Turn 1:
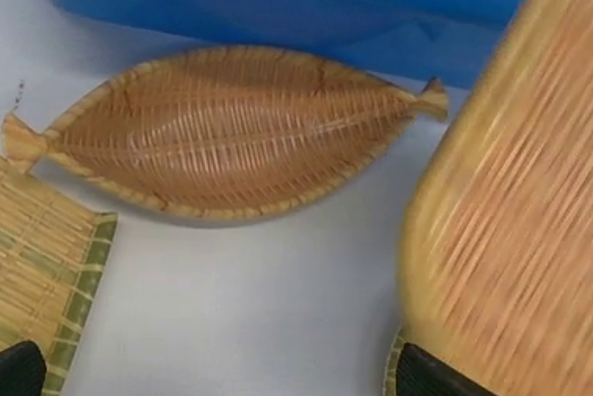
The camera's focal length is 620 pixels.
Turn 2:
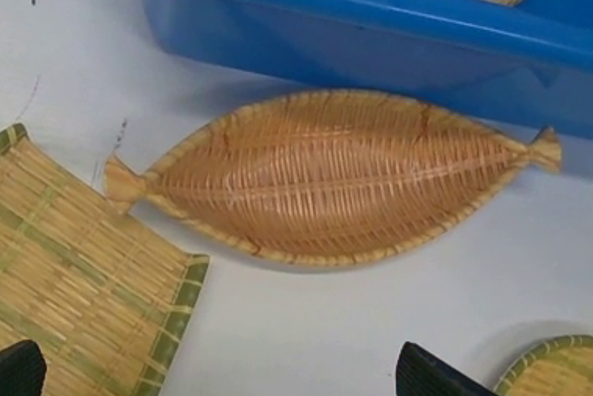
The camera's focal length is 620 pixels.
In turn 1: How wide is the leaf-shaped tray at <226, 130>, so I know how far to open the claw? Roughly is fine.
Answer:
Roughly 11 cm.
